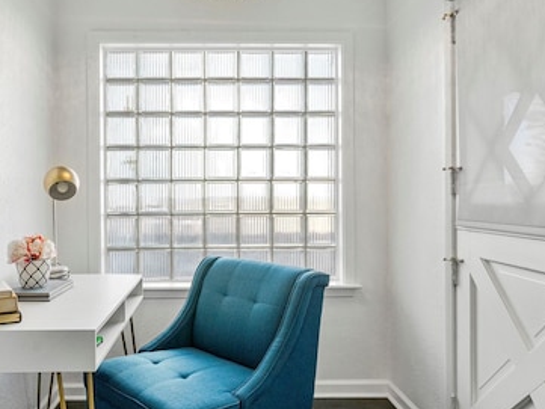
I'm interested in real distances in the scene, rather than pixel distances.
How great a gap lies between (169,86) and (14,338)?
1.97 m

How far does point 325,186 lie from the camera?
9.84ft

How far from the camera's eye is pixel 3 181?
1.99m

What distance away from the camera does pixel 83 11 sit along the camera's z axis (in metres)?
2.70

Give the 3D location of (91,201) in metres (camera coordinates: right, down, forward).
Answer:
(-1.13, -0.02, 2.72)

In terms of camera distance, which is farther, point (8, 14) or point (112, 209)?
point (112, 209)

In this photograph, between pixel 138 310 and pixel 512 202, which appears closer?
pixel 512 202

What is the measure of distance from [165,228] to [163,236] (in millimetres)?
50

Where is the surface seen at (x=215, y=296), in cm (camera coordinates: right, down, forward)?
(-29, 45, 223)

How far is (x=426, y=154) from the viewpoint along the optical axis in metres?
2.45

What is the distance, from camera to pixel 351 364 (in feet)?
9.58

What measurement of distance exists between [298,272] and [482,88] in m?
1.07

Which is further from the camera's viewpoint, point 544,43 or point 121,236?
point 121,236

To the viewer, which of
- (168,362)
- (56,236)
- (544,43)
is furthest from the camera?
(56,236)

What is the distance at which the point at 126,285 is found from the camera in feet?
6.65

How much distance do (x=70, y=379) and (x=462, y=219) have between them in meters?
2.37

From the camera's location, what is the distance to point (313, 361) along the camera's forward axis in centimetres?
200

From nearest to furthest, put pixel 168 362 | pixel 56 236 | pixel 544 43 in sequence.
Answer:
pixel 544 43 → pixel 168 362 → pixel 56 236

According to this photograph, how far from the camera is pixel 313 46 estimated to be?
2.93 metres

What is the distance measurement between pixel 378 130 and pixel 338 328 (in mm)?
1257

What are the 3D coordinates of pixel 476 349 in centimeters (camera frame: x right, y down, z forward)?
(85, 61, 205)

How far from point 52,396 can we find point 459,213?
7.94 feet

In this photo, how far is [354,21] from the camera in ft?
9.60
